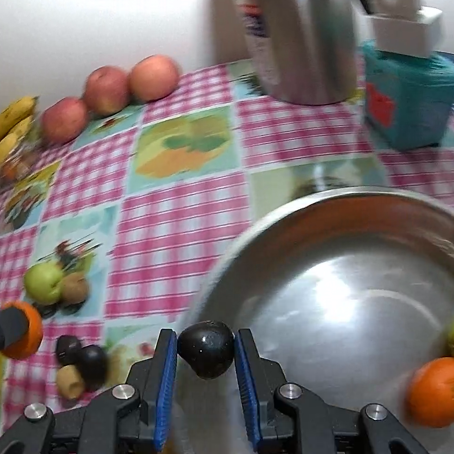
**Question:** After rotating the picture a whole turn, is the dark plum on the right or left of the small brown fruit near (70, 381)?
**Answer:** Right.

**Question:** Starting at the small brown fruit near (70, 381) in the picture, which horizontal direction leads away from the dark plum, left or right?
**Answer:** Left.

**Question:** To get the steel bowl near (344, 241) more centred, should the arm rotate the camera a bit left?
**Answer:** No.

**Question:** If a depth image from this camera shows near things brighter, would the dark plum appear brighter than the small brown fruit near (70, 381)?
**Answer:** Yes.

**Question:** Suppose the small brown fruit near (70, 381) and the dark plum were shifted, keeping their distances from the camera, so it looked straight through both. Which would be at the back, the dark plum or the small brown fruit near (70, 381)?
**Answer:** The small brown fruit.

